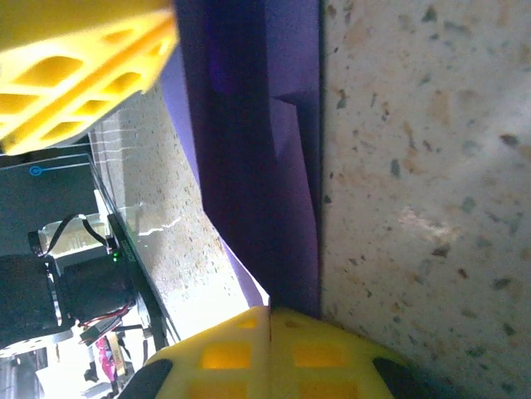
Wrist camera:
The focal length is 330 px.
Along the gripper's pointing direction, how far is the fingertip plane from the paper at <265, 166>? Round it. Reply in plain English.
The gripper's remaining advance to be level with the paper at <265, 166> is 1 centimeter.
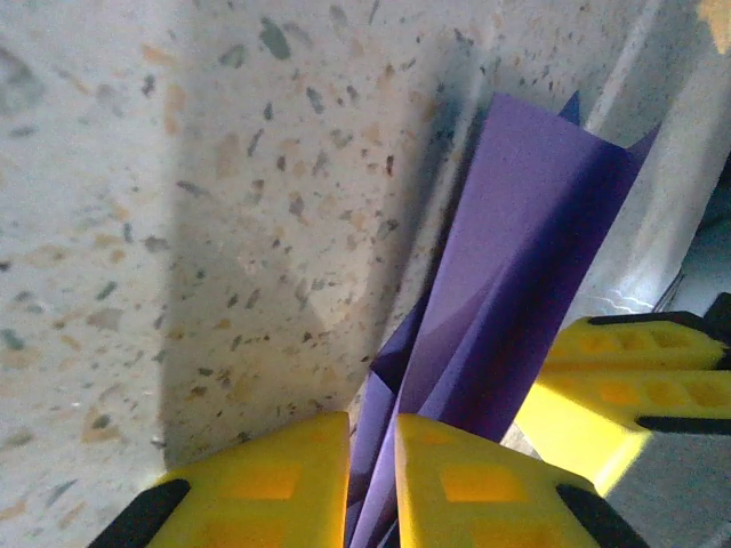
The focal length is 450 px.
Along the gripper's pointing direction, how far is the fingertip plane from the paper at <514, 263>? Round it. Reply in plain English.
The gripper's remaining advance to be level with the paper at <514, 263> is 3 centimeters.
